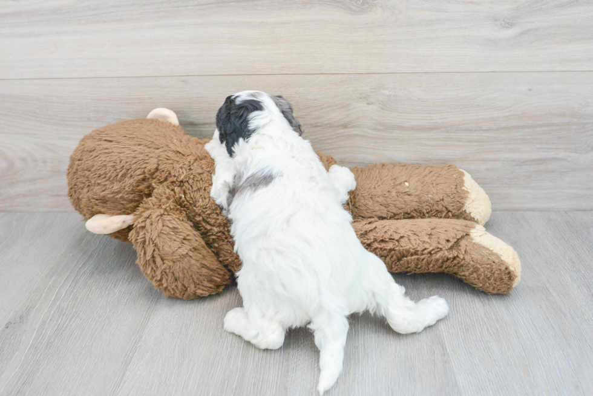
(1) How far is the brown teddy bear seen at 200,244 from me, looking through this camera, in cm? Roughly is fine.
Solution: The camera is 59 centimeters from the brown teddy bear seen at 200,244.
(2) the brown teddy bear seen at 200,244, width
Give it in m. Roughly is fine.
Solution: Approximately 0.17 meters.
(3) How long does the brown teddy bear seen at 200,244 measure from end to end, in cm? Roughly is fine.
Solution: Probably 46 centimeters.
